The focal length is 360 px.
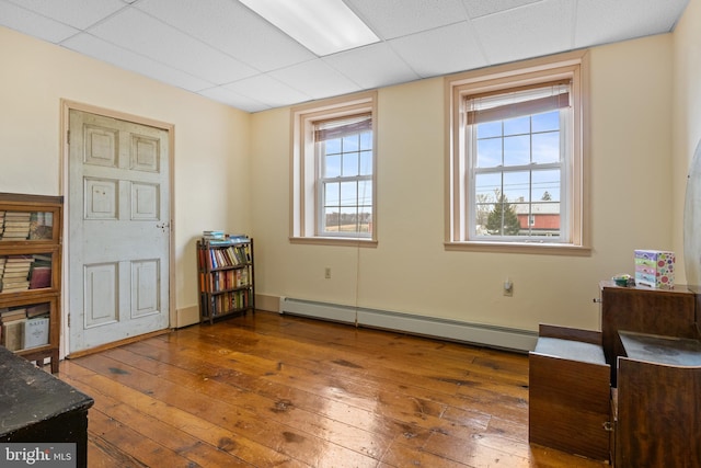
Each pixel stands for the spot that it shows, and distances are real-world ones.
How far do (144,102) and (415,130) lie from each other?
2601 millimetres

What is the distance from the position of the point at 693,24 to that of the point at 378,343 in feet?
10.1

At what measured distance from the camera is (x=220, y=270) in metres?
3.93

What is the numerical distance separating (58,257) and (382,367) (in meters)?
2.52

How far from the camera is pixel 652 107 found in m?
2.58

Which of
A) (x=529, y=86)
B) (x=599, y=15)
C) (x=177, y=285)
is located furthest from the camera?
(x=177, y=285)

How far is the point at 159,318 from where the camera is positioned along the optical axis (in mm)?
3555

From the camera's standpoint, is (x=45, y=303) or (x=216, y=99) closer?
(x=45, y=303)

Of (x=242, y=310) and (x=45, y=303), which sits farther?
(x=242, y=310)

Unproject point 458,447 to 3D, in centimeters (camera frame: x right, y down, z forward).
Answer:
(53, 104, 174)

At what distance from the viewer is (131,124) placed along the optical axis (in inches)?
130

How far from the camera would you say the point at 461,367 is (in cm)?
270

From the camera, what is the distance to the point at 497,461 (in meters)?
1.64

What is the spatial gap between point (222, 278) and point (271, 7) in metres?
2.72

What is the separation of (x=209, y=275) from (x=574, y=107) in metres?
3.71

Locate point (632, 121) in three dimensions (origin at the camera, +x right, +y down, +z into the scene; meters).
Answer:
(2.08, -0.83, 2.64)

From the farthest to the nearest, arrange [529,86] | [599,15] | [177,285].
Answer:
[177,285], [529,86], [599,15]

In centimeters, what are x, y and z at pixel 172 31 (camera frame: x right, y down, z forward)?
(-128, -146, 258)

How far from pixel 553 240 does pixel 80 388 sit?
3.71 meters

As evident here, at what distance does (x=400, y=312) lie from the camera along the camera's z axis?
11.7 ft

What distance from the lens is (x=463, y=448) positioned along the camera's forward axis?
1736 mm

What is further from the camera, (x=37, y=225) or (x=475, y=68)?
(x=475, y=68)

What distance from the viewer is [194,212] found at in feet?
12.8
